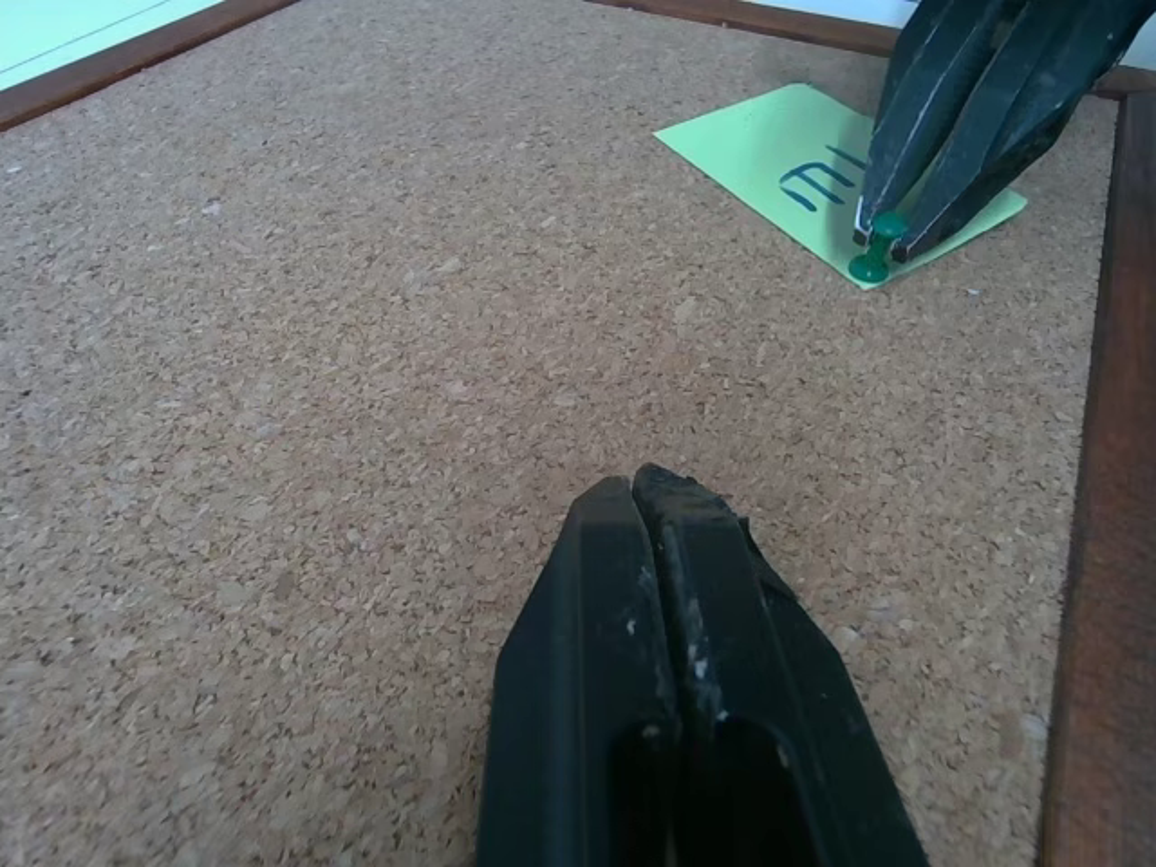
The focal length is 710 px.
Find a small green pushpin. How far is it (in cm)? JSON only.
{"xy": [869, 266], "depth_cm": 14.1}
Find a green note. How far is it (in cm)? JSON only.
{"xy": [784, 149], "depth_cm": 17.6}
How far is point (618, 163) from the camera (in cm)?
17.2
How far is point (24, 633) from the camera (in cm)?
9.5
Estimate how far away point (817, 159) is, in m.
0.172
